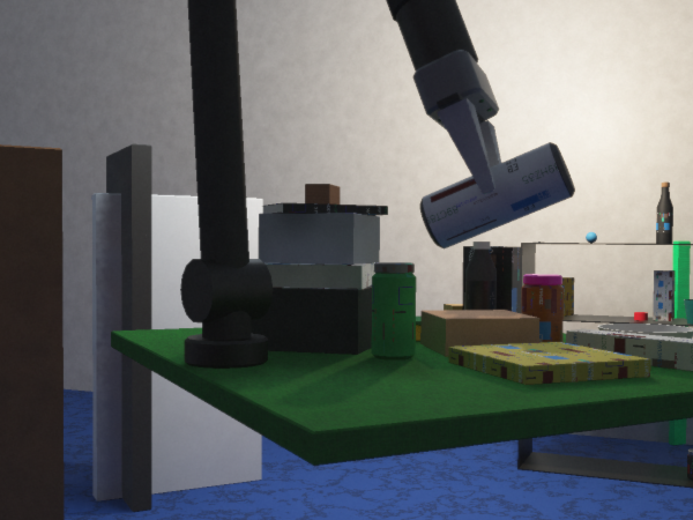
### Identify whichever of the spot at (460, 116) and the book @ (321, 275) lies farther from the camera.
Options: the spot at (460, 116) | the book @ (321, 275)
the book @ (321, 275)

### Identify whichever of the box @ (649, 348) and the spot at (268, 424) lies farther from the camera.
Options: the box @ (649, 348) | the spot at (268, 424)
the box @ (649, 348)

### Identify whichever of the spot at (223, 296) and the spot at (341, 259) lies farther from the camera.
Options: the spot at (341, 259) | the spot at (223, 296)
the spot at (341, 259)

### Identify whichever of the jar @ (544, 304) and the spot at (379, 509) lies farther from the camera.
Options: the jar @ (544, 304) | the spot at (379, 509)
the spot at (379, 509)

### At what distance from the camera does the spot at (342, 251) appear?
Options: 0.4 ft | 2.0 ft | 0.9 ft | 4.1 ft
4.1 ft

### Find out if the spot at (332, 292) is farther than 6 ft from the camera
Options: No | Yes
No

